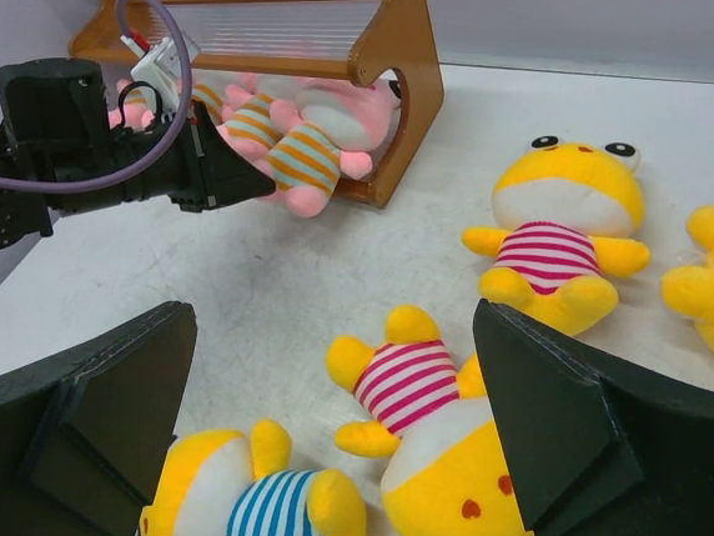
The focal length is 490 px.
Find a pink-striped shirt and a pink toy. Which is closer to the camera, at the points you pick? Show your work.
Pink-striped shirt: pixel (407, 381), depth ≈ 36.2 cm
Pink toy: pixel (335, 120), depth ≈ 51.9 cm
Depths: 36.2 < 51.9
Answer: pink-striped shirt
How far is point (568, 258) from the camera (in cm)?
37.6
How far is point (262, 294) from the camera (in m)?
0.543
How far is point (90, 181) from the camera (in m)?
0.363
